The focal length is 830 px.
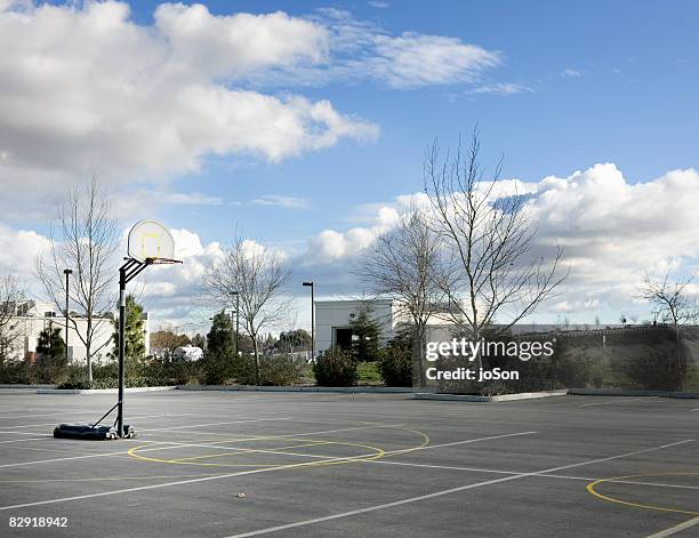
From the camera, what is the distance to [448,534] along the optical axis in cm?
836

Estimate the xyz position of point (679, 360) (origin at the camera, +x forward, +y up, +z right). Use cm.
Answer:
(3366, -370, 1335)

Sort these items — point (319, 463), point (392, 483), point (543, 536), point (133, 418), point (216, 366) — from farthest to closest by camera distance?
point (216, 366) → point (133, 418) → point (319, 463) → point (392, 483) → point (543, 536)

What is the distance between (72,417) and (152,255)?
27.3 feet

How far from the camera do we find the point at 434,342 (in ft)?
126

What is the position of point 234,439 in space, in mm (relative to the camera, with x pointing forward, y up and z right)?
(17703, -3627, -2446)

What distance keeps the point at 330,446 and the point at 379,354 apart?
2701cm

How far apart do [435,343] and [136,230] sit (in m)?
21.7

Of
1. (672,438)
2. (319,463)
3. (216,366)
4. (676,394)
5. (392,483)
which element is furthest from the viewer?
(216,366)

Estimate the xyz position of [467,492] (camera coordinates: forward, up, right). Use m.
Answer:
(10.80, -2.91, 1.54)

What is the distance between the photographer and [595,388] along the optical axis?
36.3m

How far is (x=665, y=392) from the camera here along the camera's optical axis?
1315 inches

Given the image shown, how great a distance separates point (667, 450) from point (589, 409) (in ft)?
35.8

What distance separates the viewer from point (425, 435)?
717 inches

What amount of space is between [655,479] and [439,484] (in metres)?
3.19

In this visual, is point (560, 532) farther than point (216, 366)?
No

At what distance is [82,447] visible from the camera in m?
16.3

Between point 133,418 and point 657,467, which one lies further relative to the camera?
point 133,418

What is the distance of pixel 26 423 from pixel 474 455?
13.3 m

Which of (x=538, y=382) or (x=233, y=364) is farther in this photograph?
(x=233, y=364)

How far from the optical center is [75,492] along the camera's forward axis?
35.9 ft

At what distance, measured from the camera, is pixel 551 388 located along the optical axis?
36312mm

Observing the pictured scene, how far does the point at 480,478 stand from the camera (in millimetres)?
12086
